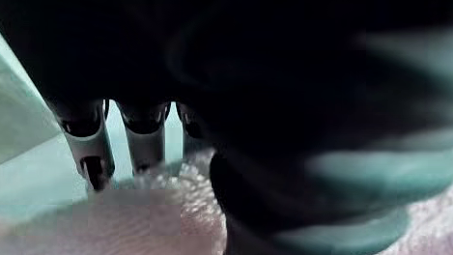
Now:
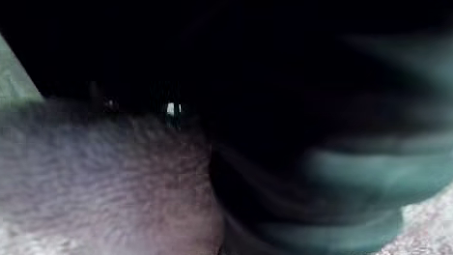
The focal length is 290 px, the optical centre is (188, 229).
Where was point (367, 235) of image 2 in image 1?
on the gripper
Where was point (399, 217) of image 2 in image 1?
on the gripper
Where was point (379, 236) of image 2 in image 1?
on the gripper
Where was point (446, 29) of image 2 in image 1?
on the gripper
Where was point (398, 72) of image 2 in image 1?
on the gripper
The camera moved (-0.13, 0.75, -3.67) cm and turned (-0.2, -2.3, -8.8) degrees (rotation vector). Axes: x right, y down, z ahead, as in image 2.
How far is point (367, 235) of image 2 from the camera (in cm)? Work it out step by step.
Same point in image 1: it moves with the camera, so can't triangulate
Depth ~ 6.4 cm
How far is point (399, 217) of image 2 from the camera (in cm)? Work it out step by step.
Same point in image 1: it moves with the camera, so can't triangulate
Depth ~ 6.5 cm
